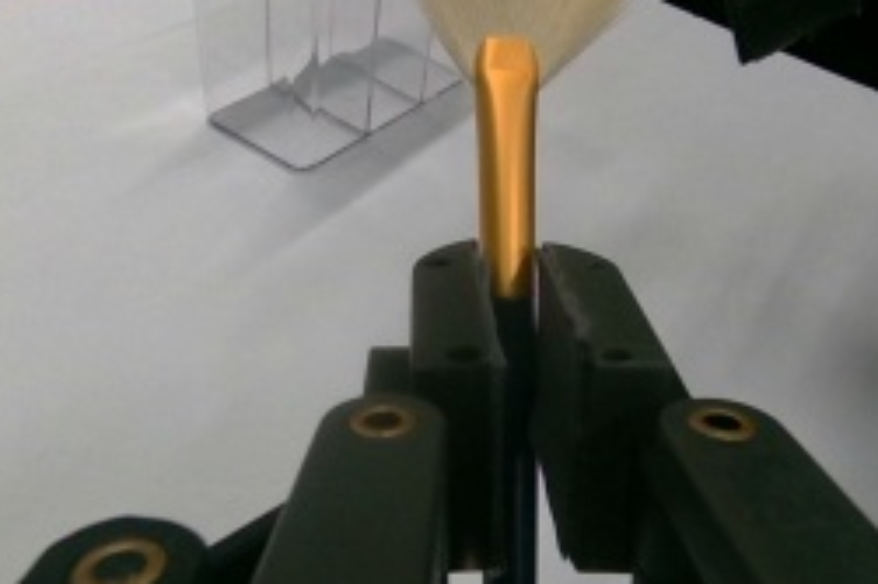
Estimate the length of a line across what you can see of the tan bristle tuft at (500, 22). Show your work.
Physical size ≈ 2.3 cm
Edges: (432, 22), (606, 22)
Apparent size = 606 - 432 = 174 px
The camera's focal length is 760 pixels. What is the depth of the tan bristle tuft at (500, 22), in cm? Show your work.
Distance from the camera = focal length * physical size / apparent size = 760 * 2.3 / 174 = 10.0 cm
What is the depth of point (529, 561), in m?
0.10
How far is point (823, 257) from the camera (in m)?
0.34
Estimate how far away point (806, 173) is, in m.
0.39
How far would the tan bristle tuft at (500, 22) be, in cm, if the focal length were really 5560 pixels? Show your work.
Distance from the camera = focal length * physical size / apparent size = 5560 * 2.3 / 174 = 73.5 cm
